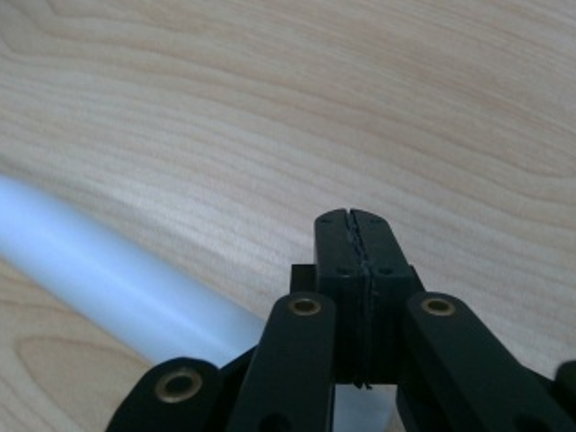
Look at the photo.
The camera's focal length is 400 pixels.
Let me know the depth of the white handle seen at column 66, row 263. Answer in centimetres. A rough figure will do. 13
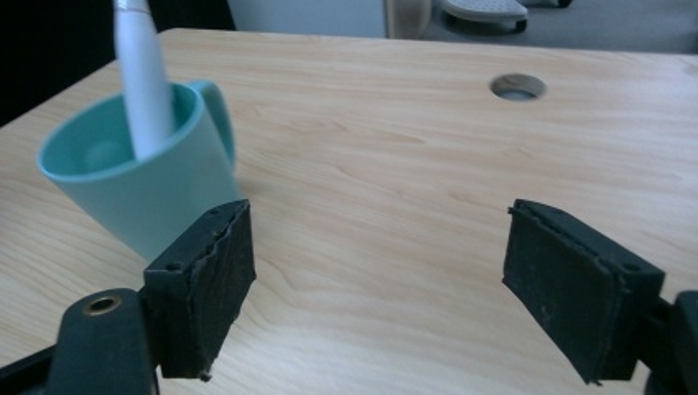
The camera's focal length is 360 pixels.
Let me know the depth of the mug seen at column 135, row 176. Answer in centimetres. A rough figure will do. 18
